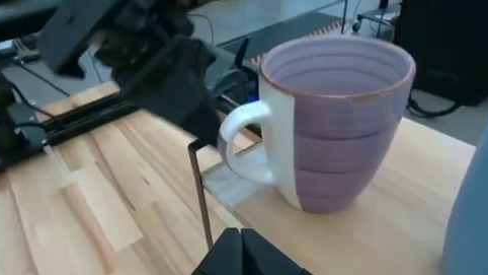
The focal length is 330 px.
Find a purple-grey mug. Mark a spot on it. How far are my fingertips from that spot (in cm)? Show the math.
Where the fingertips would meet: at (245, 240), depth ~ 10.9 cm
Purple-grey mug: at (337, 122), depth ~ 17.6 cm
Forward = object depth - fingertip depth = 17.6 - 10.9 = 6.7 cm
Right of the fingertips ~ 5.6 cm
Down from the fingertips ~ -5.2 cm
Distance = sqrt(forward**2 + right**2 + down**2) = sqrt(6.7**2 + 5.6**2 + (-5.2)**2) = 10.2 cm
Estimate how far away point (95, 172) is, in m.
0.55
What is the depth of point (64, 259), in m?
0.42
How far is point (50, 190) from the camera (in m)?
0.53
